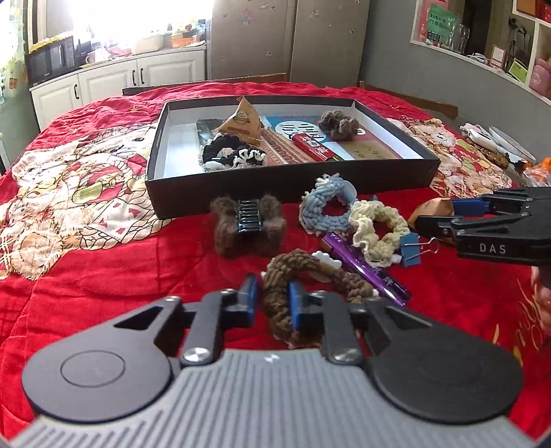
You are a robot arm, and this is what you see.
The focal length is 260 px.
1. what depth is the spot at (318, 169) at
Answer in m. Answer in JSON.
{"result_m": 0.216}
2. What's the distance between the spot at (267, 402) and the spot at (165, 107), in m? Answer in JSON.
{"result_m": 0.359}
3. What's the depth to the spot at (396, 321), in m? Answer in JSON.
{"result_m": 0.081}
4. The spot at (244, 237) is how far from the camera, in m? Answer in JSON.
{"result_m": 0.173}
5. Estimate the distance between the camera and the spot at (492, 181). Answer in m. Answer in JSON.
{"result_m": 0.329}
6. the depth at the spot at (415, 120), in m? Answer in JSON.
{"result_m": 0.488}
